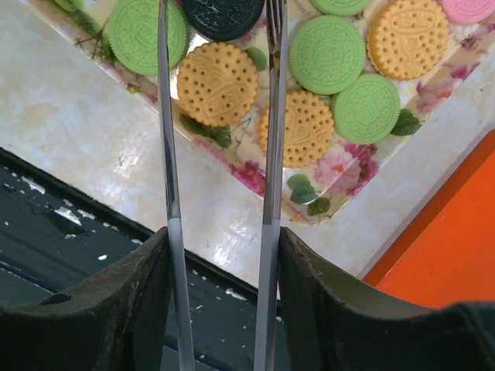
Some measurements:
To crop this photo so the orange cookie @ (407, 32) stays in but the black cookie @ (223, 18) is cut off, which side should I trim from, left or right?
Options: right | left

left

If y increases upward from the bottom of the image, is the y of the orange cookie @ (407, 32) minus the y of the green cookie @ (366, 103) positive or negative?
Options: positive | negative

positive

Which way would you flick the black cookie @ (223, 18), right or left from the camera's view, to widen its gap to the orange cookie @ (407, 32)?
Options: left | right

left

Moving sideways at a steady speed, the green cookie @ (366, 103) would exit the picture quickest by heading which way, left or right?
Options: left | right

right

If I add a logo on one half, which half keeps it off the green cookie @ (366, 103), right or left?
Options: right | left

left

